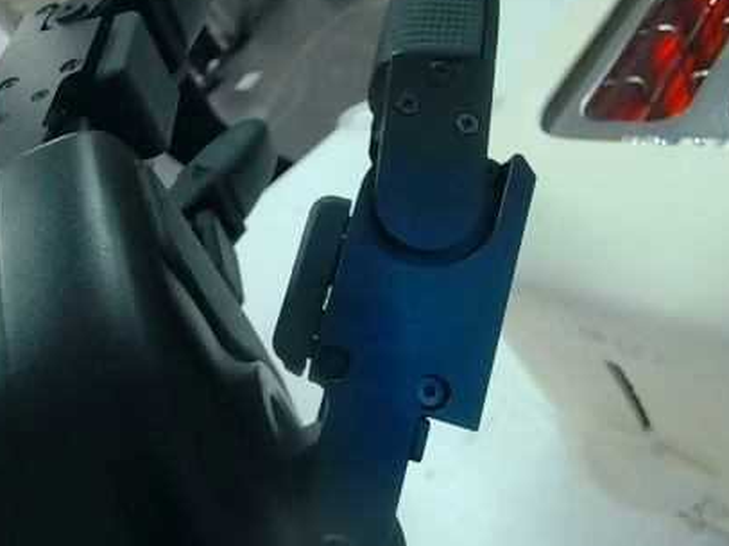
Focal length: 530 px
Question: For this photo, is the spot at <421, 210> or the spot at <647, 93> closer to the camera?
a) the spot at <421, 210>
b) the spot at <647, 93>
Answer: a

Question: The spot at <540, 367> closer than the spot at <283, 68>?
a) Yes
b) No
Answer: a

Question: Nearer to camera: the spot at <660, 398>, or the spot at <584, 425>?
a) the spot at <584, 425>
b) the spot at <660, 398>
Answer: b

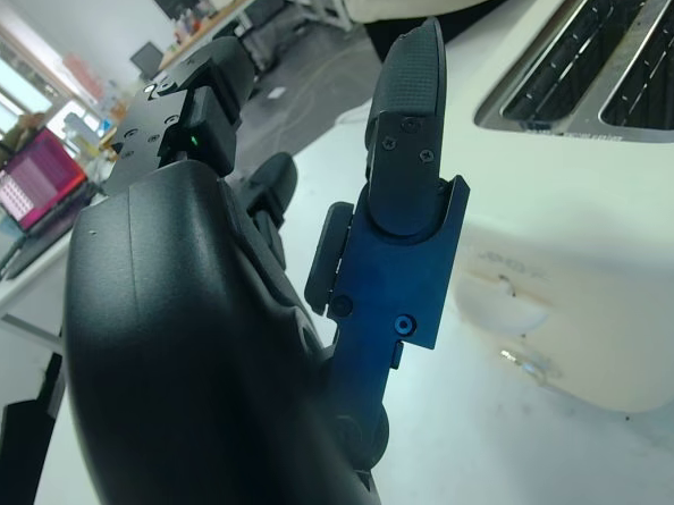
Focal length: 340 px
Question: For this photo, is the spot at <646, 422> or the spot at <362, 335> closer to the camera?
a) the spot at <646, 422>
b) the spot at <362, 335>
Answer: b

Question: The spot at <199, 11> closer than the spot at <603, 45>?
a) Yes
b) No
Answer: b

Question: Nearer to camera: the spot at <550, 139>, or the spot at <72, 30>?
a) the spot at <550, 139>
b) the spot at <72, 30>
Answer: a

